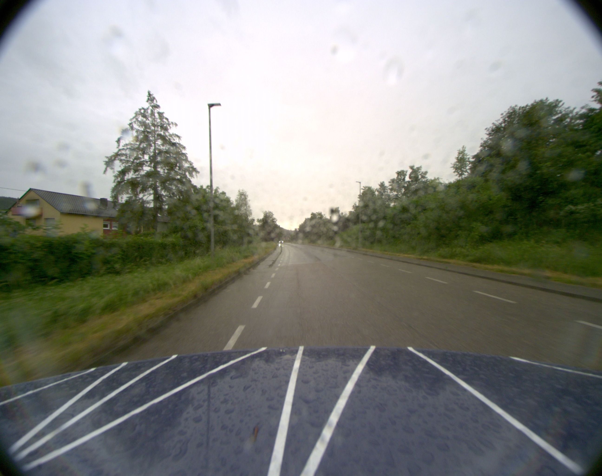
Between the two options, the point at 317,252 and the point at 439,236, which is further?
the point at 317,252

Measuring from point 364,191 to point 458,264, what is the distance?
1805cm

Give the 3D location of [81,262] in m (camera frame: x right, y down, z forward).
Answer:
(-7.57, 0.76, 7.25)

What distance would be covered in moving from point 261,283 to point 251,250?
8.08 meters

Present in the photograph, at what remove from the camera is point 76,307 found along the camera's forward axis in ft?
13.3

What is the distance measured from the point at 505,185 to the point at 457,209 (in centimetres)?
299

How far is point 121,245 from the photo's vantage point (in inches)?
356

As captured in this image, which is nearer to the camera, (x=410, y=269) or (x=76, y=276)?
(x=76, y=276)

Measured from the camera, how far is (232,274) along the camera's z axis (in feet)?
28.8

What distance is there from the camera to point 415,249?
16.2 metres

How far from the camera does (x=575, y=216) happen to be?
10519 mm

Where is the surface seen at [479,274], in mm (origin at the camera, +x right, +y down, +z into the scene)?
(6862, 1317, 8195)

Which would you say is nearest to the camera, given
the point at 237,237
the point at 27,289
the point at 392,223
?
the point at 27,289

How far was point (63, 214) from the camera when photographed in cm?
2717

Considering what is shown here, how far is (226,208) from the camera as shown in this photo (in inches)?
1630

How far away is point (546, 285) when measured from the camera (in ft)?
20.7

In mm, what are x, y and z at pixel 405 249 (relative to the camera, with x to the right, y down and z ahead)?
(8244, 758, 16837)

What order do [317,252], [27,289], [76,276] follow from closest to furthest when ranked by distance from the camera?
1. [27,289]
2. [76,276]
3. [317,252]

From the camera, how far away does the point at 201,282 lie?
730cm

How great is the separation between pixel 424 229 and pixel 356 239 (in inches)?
736

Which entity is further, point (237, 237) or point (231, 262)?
point (237, 237)

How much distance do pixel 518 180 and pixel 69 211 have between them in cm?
4430

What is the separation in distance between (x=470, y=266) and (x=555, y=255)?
8.44 ft
